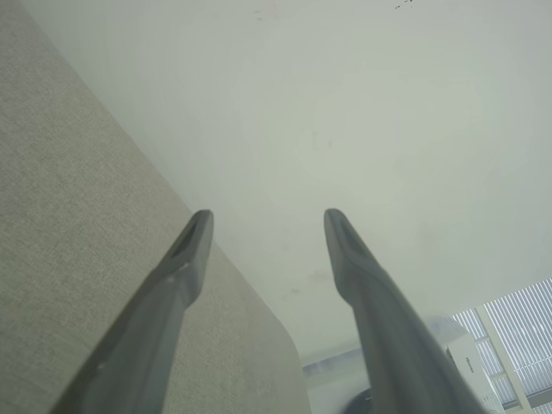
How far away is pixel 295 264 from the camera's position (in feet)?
2.836

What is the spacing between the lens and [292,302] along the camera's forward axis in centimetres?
96.8

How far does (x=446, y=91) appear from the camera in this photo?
2.037ft

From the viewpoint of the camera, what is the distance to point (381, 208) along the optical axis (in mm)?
788

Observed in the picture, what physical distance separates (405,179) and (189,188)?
55.5 centimetres

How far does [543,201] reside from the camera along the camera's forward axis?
2.844 feet

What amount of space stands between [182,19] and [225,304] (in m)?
0.482

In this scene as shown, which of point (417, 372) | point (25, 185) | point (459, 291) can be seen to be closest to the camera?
point (417, 372)

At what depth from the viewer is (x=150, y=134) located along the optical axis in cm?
57.9

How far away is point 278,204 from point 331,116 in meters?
0.253

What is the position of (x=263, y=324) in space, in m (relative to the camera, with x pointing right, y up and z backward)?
(-0.025, -0.226, -0.552)

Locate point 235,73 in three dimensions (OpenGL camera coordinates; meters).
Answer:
(-0.079, 0.258, -0.535)

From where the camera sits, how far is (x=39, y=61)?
0.919 ft

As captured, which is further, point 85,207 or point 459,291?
point 459,291

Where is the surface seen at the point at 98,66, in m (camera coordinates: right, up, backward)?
(-0.324, 0.256, -0.496)

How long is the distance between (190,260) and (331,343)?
123.5 cm

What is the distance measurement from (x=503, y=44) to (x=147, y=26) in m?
0.732

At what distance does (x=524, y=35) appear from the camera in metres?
0.575

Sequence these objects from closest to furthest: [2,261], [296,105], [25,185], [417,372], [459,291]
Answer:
[417,372]
[2,261]
[25,185]
[296,105]
[459,291]

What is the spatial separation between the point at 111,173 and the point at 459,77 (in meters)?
0.709

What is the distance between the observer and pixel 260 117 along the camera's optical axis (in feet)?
1.935

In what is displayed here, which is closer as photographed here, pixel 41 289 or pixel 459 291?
pixel 41 289
